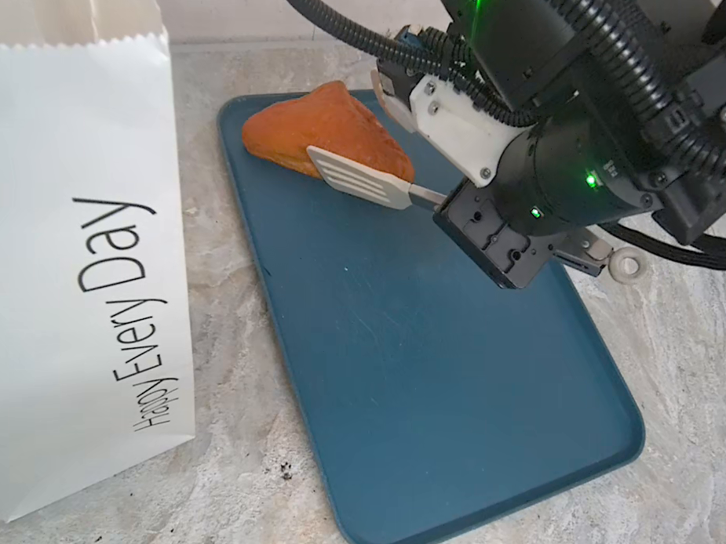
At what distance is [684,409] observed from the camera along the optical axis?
45.8 cm

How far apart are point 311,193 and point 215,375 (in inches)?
6.82

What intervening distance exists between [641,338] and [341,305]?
0.288 meters

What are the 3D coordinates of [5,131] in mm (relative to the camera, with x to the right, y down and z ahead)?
(-77, -28, 116)

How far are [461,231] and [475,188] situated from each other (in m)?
0.023

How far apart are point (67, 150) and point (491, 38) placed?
0.162 m

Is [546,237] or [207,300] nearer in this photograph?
[546,237]

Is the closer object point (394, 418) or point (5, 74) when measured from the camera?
point (5, 74)

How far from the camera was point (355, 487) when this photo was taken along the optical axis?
1.128ft

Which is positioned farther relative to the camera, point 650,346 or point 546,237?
point 650,346

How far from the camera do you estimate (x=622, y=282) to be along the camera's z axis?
51.7 centimetres

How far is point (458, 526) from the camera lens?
34.9 cm

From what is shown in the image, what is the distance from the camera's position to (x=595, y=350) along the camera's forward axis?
0.455 m

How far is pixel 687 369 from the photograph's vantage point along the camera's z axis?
482 mm

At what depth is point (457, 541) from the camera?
346 millimetres

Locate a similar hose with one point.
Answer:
(366,27)

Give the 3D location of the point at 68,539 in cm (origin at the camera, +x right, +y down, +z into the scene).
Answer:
(-16.9, 14.5, 29.0)

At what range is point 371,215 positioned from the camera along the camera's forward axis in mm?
465
